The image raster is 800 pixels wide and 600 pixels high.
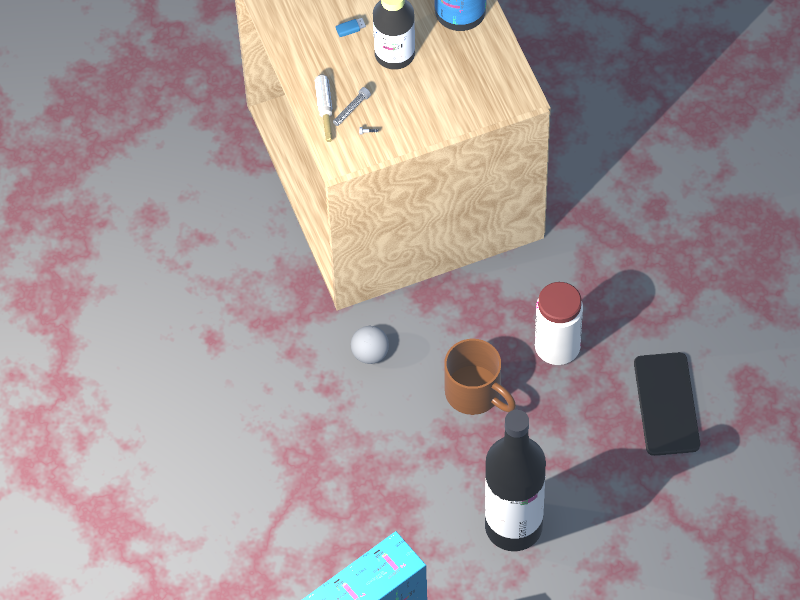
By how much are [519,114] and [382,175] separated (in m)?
0.195

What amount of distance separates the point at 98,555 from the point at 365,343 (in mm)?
454

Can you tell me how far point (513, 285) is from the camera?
13.895ft

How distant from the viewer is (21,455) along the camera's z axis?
4122mm

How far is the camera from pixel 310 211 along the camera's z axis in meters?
4.289

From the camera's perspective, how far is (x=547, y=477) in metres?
4.091

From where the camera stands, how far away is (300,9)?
4.076 metres

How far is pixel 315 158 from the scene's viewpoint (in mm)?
3962

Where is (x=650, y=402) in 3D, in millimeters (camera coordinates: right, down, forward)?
(335, 137, 4133)

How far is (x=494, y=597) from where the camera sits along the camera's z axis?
157.78 inches

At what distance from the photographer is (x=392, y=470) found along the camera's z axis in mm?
4100

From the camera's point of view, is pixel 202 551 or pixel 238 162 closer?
pixel 202 551

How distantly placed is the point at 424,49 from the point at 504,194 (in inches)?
9.14

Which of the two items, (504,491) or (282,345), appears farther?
(282,345)

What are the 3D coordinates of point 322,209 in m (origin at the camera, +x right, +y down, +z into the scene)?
(-0.108, -0.126, 4.290)

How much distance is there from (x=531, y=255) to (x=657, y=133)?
0.268m

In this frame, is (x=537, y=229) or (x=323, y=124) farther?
(x=537, y=229)

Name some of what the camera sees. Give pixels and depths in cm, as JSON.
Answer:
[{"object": "phone", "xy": [666, 404], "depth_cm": 413.1}, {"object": "ball", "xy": [369, 344], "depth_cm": 413.9}]
